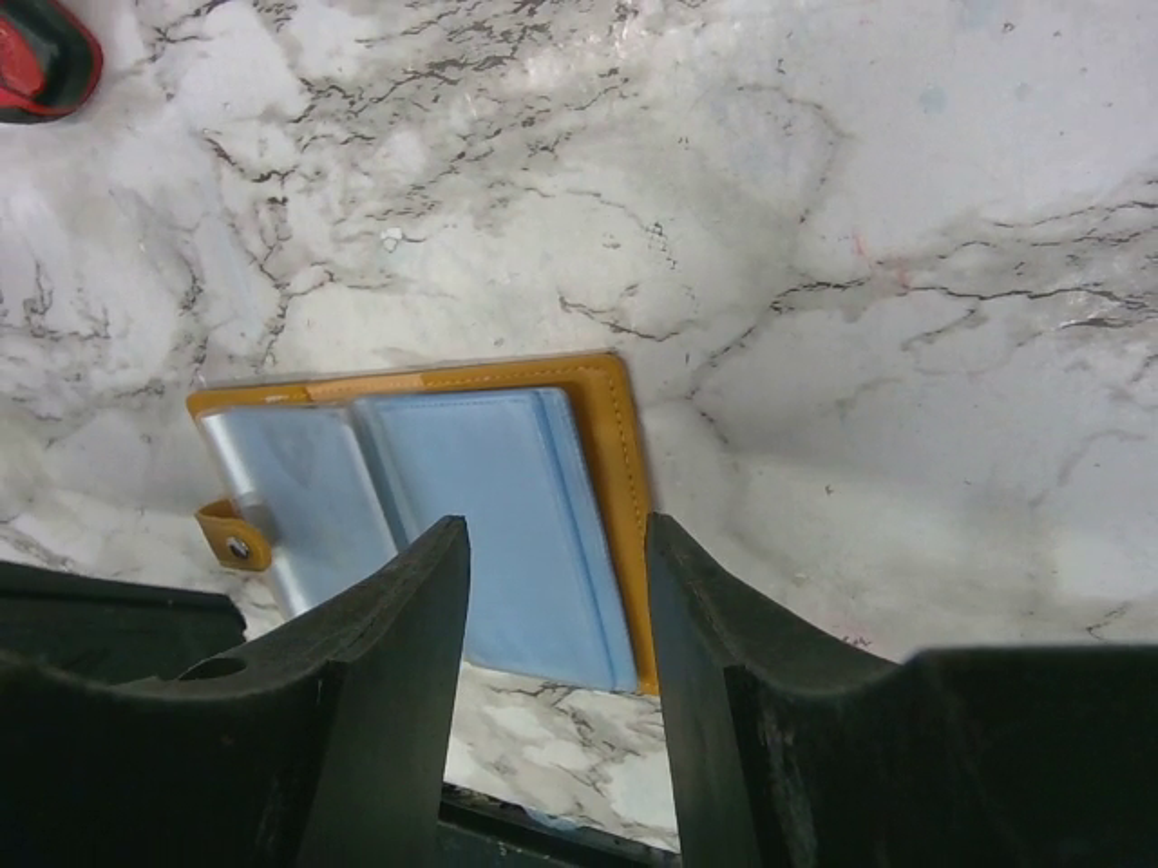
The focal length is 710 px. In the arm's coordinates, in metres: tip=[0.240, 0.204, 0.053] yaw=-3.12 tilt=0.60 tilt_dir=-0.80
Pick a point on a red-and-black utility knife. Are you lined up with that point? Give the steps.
Red-and-black utility knife: pixel (49, 58)
Spot straight below the gripper: (620, 459)
Offset right in the picture ≈ -0.157 m
Offset up in the picture ≈ 0.093 m
Picture right, in the arm's axes = (cos(yaw), sin(yaw)) = (cos(-3.12), sin(-3.12)) = (-1.000, -0.022)
Picture up, in the arm's axes = (-sin(yaw), cos(yaw)) = (0.022, -1.000)
Move = offset right × picture right + offset up × picture up = -0.157 × (-1.000, -0.022) + 0.093 × (0.022, -1.000) = (0.159, -0.090) m
New position = tip + move = (0.240, 0.204) + (0.159, -0.090) = (0.399, 0.114) m
Length of the move = √(0.159² + (-0.090)²) = 0.183 m
Lined up (within 0.02 m)? 0.183 ≥ 0.02, so no
